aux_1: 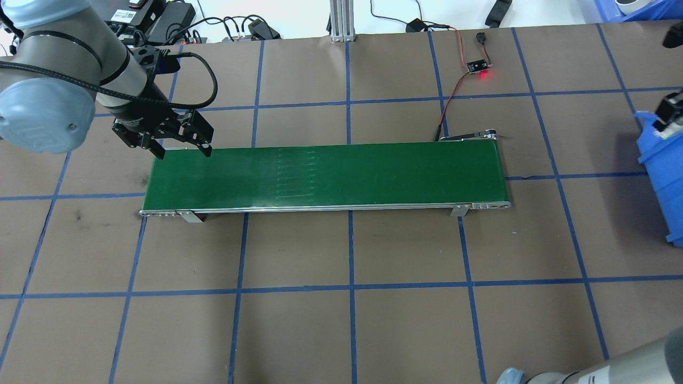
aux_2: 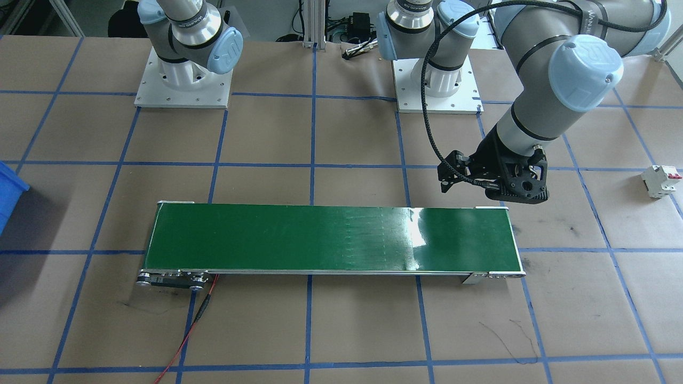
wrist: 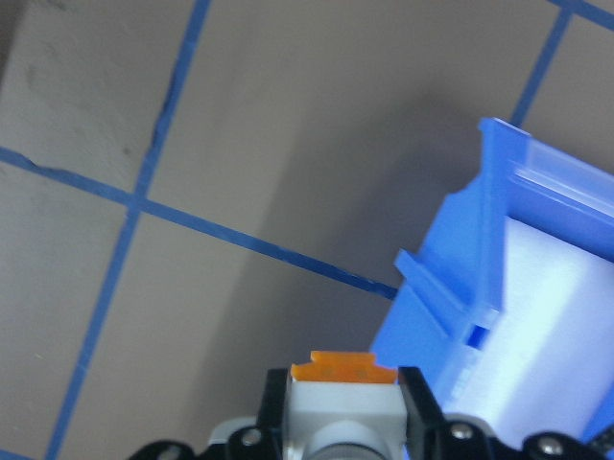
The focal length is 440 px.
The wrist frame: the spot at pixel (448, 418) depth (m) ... 0.121
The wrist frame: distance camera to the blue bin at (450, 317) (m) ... 0.237
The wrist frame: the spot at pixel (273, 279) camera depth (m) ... 0.340
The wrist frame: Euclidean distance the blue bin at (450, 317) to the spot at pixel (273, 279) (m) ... 0.146
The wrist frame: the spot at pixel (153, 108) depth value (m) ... 0.311
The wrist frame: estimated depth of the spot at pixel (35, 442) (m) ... 0.360
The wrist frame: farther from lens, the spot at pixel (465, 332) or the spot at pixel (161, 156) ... spot at pixel (161, 156)
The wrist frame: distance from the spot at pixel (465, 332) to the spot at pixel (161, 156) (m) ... 0.232
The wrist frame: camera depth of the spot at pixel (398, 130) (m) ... 0.321
